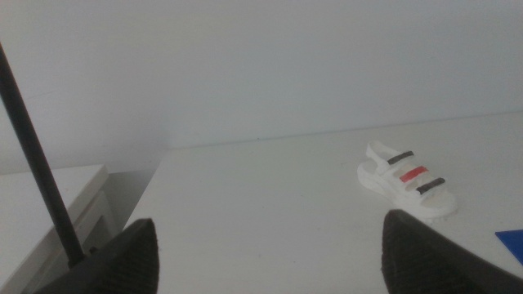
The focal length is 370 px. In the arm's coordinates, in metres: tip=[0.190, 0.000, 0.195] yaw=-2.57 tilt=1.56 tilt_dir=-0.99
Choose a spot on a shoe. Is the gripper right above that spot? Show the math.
Shoe: at (408, 180)
Spot straight below the gripper: below the image
Error right in the image: about 0.143 m
Error up in the image: about 0.270 m
Image right, in the arm's axes = (cos(yaw), sin(yaw)) = (cos(-2.57), sin(-2.57)) = (-0.841, -0.541)
Image up, in the arm's axes = (-sin(yaw), cos(yaw)) = (0.541, -0.841)
Move = error right * image right + error up * image up = 0.143 * (-0.841, -0.541) + 0.270 * (0.541, -0.841) = (0.026, -0.304) m
New position = tip + move = (0.190, 0.000) + (0.026, -0.304) = (0.216, -0.304) m
Length of the move = sqrt(0.026^2 + (-0.304)^2) = 0.305 m
Lined up (within 0.02 m)? 0.305 >= 0.02, so no
